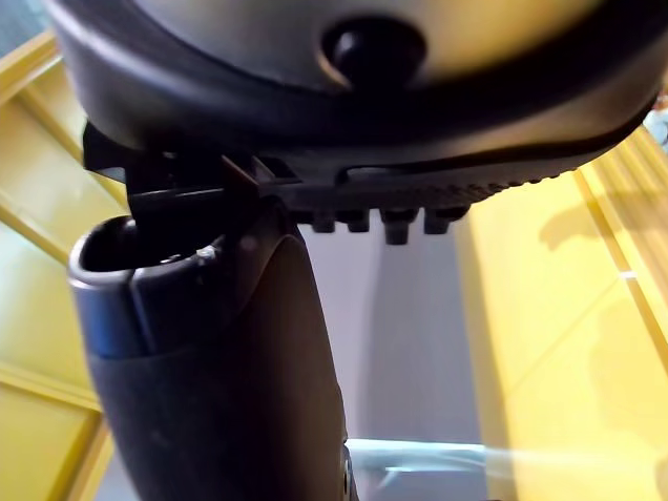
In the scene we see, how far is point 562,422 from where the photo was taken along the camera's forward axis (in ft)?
0.571

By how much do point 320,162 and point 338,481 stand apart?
0.085m

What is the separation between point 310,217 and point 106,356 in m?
0.064

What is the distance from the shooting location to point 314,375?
8.0cm

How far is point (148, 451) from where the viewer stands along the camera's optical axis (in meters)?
0.055

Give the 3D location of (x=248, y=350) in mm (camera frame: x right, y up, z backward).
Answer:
(-16, -18, -58)

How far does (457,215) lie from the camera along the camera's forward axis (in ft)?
0.312

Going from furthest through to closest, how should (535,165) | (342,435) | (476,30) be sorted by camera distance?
(342,435), (535,165), (476,30)

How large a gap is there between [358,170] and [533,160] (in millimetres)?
36

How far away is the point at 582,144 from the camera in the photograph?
0.204ft

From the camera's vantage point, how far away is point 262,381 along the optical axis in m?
0.060

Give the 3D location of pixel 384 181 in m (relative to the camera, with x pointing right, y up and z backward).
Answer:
(0.012, 0.016, -0.074)

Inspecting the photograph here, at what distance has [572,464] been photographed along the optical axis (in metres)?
0.162

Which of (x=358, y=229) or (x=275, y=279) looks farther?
(x=358, y=229)

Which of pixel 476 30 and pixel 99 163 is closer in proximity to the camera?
pixel 476 30

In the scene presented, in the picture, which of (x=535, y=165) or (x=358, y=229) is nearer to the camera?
(x=535, y=165)

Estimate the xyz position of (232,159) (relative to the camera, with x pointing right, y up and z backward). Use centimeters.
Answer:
(-2.1, 1.9, -6.8)

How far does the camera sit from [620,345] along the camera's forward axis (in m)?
0.126

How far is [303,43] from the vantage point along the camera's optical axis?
4.8 cm

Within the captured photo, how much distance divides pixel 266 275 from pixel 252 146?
2.5 cm

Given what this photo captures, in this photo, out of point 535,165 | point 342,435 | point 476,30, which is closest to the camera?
point 476,30

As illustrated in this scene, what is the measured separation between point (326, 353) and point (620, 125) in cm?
8.4
